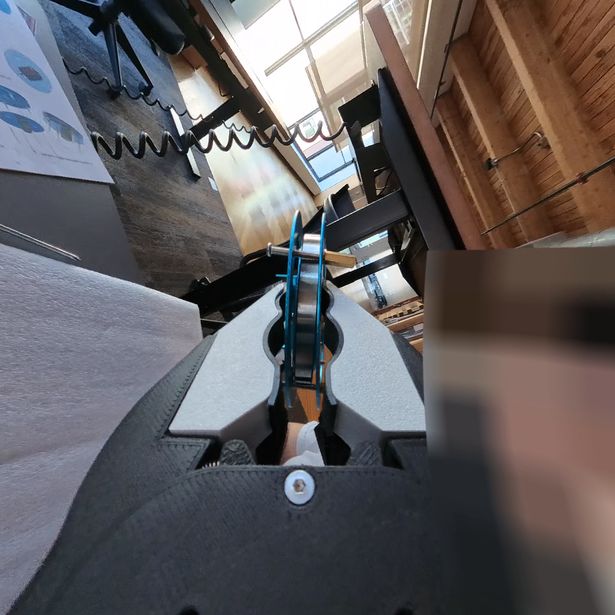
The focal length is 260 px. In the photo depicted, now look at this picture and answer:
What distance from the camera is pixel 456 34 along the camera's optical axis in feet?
12.81

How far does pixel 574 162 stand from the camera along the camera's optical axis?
106.98 inches

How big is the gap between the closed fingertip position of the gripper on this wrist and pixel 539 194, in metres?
5.20

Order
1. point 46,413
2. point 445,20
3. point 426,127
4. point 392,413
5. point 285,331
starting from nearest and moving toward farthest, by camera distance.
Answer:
point 392,413 < point 285,331 < point 46,413 < point 426,127 < point 445,20

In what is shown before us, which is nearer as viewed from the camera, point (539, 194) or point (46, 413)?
point (46, 413)

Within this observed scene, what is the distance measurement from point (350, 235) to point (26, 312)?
0.56 m

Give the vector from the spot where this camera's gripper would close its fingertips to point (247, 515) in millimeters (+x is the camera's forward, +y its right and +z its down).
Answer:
(-106, -10, 52)

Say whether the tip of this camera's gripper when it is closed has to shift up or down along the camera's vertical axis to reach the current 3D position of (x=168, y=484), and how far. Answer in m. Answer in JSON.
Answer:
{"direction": "down", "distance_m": 0.049}

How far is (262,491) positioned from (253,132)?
0.68 meters

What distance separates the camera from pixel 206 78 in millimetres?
2934

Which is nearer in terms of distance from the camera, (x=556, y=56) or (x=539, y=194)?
(x=556, y=56)

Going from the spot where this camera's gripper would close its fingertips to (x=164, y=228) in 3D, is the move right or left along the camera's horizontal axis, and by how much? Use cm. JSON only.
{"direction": "left", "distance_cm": 80.1}

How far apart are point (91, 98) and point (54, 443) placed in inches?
72.28

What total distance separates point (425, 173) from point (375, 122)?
424 mm

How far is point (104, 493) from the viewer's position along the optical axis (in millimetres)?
53

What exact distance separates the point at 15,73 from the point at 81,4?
68.58 inches

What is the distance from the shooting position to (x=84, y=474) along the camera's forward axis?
21.0 cm

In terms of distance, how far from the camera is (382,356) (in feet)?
0.28

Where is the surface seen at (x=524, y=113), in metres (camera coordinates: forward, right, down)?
(3.486, 2.927, -2.616)

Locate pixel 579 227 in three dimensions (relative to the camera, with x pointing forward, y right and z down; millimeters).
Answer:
(3244, 3425, -1005)

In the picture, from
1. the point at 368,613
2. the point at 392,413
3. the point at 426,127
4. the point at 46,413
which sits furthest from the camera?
the point at 426,127

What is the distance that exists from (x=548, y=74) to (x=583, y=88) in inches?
14.99

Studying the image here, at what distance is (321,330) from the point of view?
12.2 centimetres

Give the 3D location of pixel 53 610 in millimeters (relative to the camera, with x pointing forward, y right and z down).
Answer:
(38, -37, 44)

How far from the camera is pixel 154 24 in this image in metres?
1.28

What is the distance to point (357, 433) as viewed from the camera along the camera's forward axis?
68 mm
